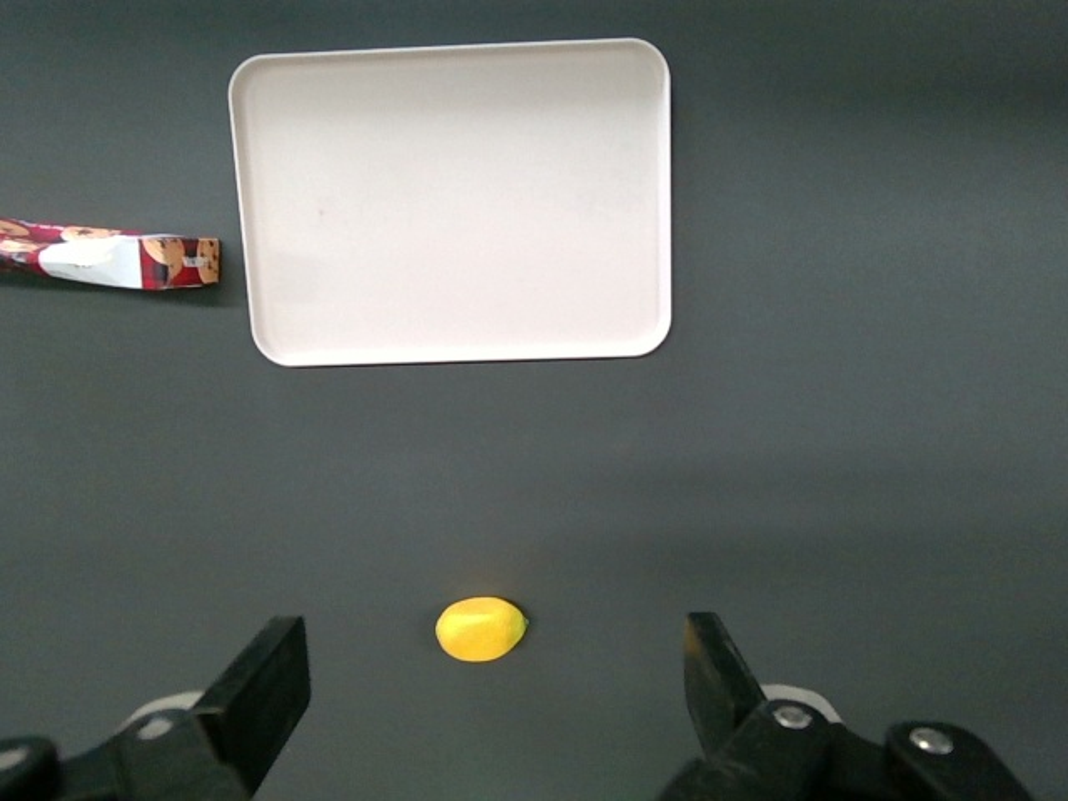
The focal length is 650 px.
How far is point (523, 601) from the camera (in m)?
0.631
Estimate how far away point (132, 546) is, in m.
0.635
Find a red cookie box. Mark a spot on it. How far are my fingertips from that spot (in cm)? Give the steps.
Where the fingertips would meet: at (490, 616), depth ≈ 16.3 cm
Red cookie box: at (109, 257), depth ≈ 52.8 cm
Ahead = object depth − fingertip depth = 52.8 − 16.3 = 36.5 cm
Right of the fingertips ≈ -34.0 cm
Down from the fingertips ≈ -17.7 cm
Total distance = √(ahead² + right² + down²) = √(36.5² + (-34.0)² + (-17.7)²) = 52.9 cm
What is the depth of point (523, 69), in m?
0.548
